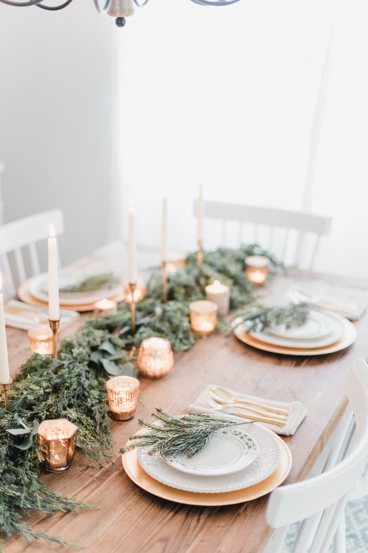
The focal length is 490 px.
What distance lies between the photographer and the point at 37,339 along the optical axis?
1213 millimetres

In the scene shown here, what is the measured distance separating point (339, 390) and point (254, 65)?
2336 millimetres

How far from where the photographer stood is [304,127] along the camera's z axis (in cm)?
288

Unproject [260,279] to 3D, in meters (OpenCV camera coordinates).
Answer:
(0.28, 0.01, 1.79)

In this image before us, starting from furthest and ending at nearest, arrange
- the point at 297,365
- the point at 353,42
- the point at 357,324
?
1. the point at 353,42
2. the point at 357,324
3. the point at 297,365

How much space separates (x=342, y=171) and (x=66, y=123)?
177 cm

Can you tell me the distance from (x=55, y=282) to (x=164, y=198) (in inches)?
21.4

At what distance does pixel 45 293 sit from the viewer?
1597mm

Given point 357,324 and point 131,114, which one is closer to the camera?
point 357,324

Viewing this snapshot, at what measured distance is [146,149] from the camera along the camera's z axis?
337 cm

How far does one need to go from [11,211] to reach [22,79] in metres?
0.79

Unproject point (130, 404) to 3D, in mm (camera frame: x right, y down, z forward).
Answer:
(-110, 264, 1010)

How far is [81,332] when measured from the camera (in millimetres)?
1302

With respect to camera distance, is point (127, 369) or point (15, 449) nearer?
point (15, 449)

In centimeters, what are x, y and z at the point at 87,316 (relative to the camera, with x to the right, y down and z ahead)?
(-30, 12, 151)

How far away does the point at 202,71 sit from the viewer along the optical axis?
306 centimetres

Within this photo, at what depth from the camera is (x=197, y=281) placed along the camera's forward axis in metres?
1.65

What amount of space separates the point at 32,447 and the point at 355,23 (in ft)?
8.78

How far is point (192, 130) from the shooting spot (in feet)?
10.4

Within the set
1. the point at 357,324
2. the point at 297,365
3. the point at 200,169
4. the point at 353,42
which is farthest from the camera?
the point at 200,169

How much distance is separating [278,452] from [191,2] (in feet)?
9.96

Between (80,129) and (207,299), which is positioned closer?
(207,299)

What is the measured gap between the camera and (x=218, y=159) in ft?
10.4
